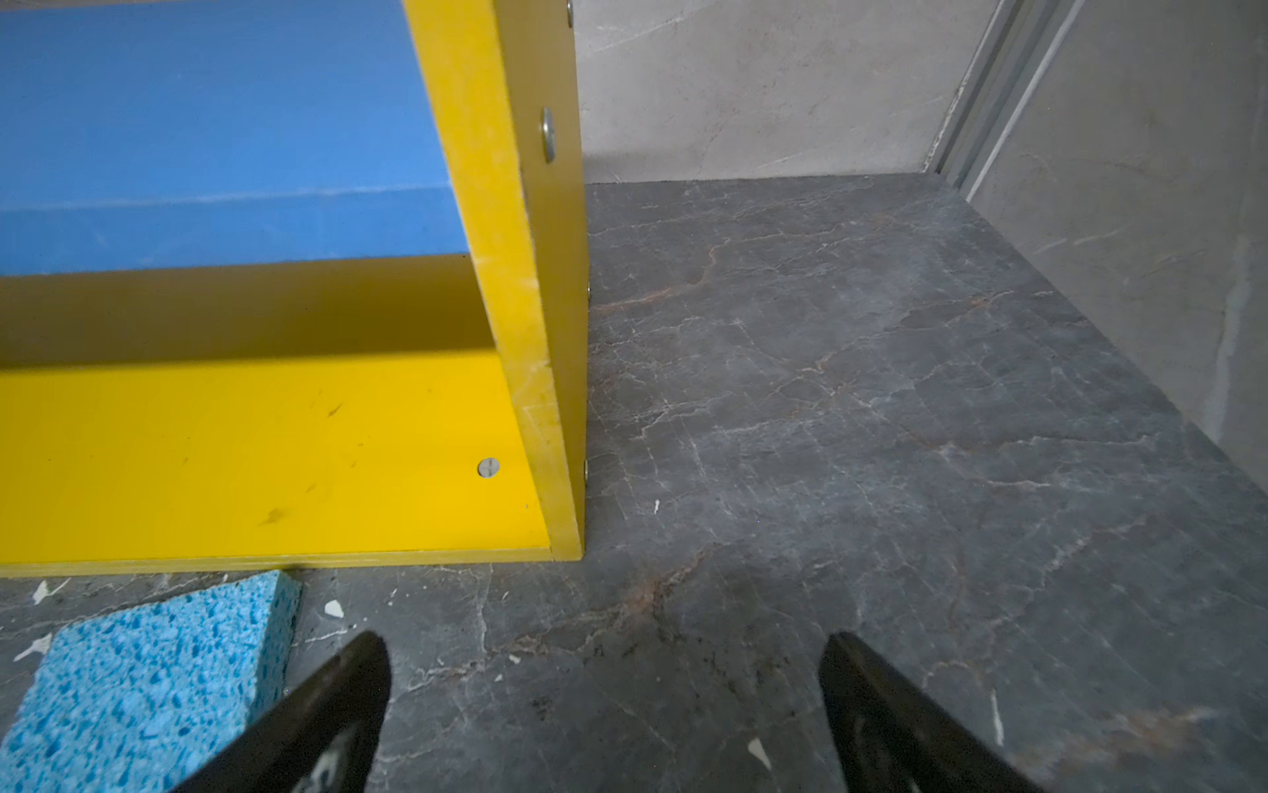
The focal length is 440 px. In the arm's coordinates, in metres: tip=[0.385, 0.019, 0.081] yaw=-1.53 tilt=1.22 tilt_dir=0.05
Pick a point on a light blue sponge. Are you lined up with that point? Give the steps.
Light blue sponge: pixel (156, 681)
Going straight down, the gripper lands at: (606, 720)
Offset right in the image ≈ -0.152 m
Offset up in the image ≈ 0.010 m
Image right, in the arm's axes = (cos(yaw), sin(yaw)) = (cos(-1.53), sin(-1.53)) = (0.041, -0.999)
Image up, in the arm's axes = (-sin(yaw), cos(yaw)) = (0.999, 0.041)
Move = offset right × image right + offset up × image up = -0.152 × (0.041, -0.999) + 0.010 × (0.999, 0.041) = (0.004, 0.152) m
Goal = tip + move = (0.385, 0.019) + (0.004, 0.152) = (0.389, 0.171) m
Length of the move = √(0.004² + 0.152²) = 0.152 m
Lined up (within 0.02 m)? 0.152 ≥ 0.02, so no
